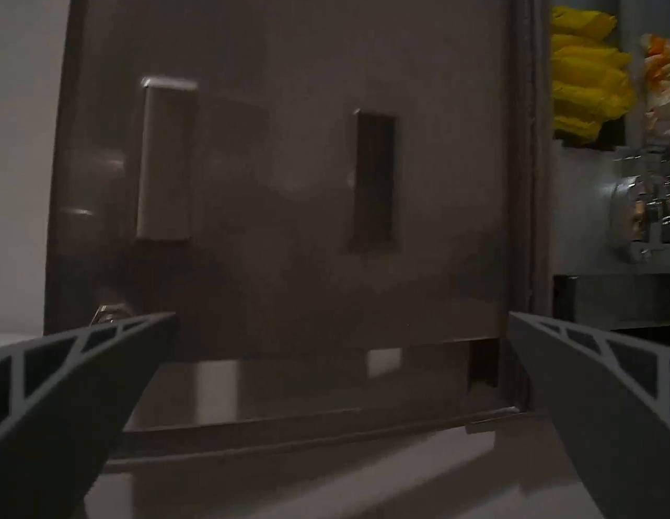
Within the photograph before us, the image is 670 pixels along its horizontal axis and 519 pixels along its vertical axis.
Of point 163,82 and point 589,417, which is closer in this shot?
point 589,417

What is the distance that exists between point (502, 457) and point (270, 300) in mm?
250

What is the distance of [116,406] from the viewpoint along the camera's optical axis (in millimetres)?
95

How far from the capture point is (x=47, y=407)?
76 mm

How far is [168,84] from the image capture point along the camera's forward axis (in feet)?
0.85

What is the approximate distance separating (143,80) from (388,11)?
162mm

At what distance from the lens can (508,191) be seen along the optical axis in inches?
14.08

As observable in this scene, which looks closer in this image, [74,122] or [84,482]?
[84,482]

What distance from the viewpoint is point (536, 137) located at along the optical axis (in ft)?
1.14

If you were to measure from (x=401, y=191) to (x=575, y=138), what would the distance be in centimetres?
17.3

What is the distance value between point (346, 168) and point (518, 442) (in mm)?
273

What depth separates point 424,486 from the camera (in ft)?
1.32

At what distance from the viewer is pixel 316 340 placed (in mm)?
307

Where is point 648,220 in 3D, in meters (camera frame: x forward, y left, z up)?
(0.373, -0.242, 0.025)

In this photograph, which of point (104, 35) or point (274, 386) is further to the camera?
point (274, 386)

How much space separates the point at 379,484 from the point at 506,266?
18.8 cm

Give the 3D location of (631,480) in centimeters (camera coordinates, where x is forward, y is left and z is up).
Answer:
(7.8, -4.7, -3.6)

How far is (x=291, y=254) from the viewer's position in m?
0.30

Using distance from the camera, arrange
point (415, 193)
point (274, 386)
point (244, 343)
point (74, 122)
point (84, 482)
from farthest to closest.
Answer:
point (274, 386)
point (415, 193)
point (244, 343)
point (74, 122)
point (84, 482)

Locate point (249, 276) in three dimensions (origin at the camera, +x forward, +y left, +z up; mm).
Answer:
(288, 48, -11)

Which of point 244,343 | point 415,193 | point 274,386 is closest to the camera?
point 244,343

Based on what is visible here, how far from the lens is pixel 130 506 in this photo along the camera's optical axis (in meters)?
0.35

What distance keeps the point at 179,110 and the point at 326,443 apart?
0.21 m
